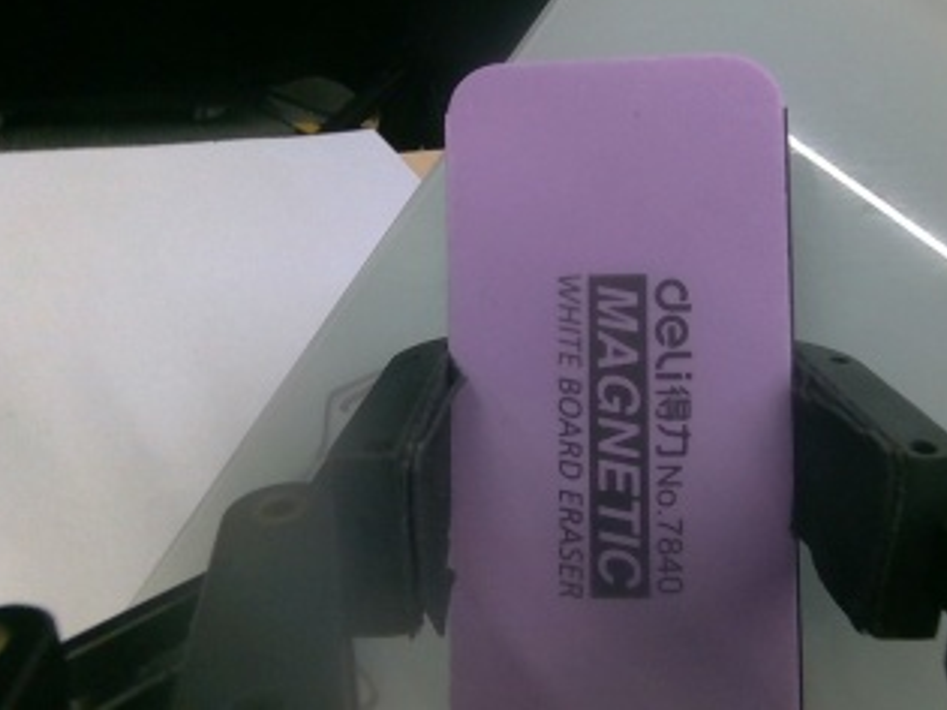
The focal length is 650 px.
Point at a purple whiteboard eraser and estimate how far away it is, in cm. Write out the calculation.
Location: (623, 612)
Endpoints: (465, 385), (790, 383)
Size in the image = √((790 − 465)² + (385 − 383)²) = 325 px
Real size ≈ 4.1 cm
Depth = focal length × real size / size in the image = 650 × 4.1 / 325 = 8.2 cm
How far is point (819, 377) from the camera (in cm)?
8.0
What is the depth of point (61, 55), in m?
1.118
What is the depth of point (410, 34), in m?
1.497
